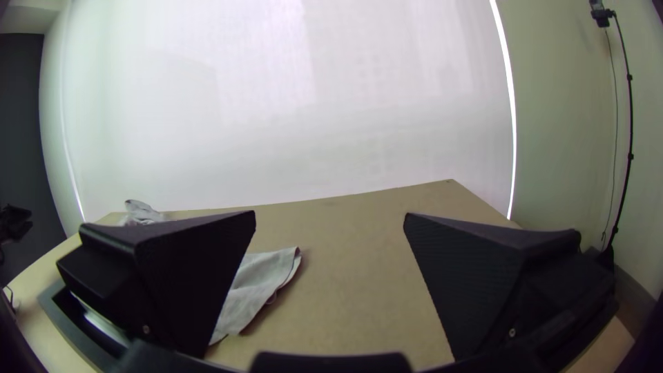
(1) Pick the nearer of the shirt seen at (255,284) and the spot at pixel (314,69).
Solution: For the shirt seen at (255,284) versus the spot at pixel (314,69), closer to the camera is the shirt seen at (255,284).
(2) Looking at this photo, what's the depth of the spot at pixel (261,18)? A rough figure will do.
Solution: The depth at the spot at pixel (261,18) is 52 centimetres.
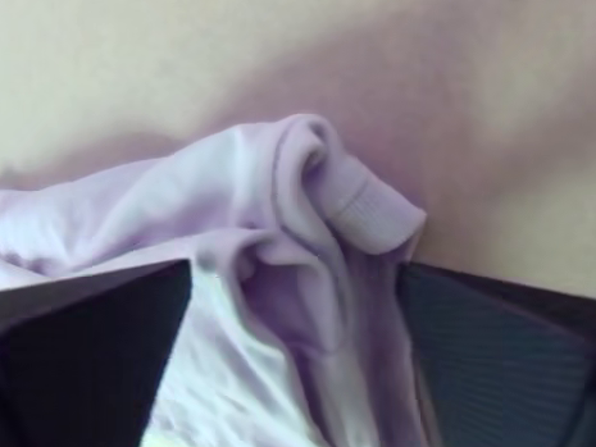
(3) Pick the nearer of the spot at pixel (381,65) and the spot at pixel (82,172).
Solution: For the spot at pixel (381,65) versus the spot at pixel (82,172), closer to the camera is the spot at pixel (381,65).
(4) Looking at this photo, what's the depth of the spot at pixel (574,31)? A rough figure will do.
Solution: The depth at the spot at pixel (574,31) is 9 centimetres.
